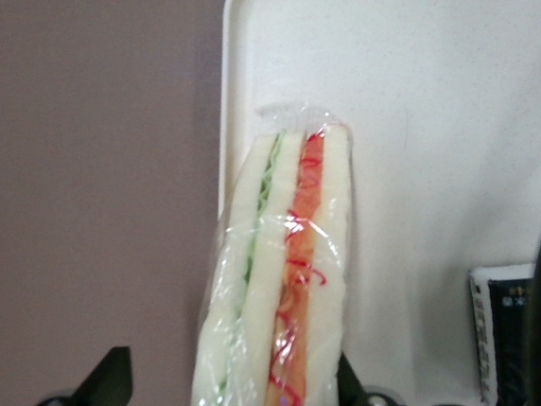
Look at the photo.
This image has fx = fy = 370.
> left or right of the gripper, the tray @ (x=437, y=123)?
right
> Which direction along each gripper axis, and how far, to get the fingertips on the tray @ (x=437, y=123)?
right: 9.9 cm, up: 10.0 cm and forward: 3.5 cm
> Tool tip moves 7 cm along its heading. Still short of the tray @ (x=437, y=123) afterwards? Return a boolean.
false
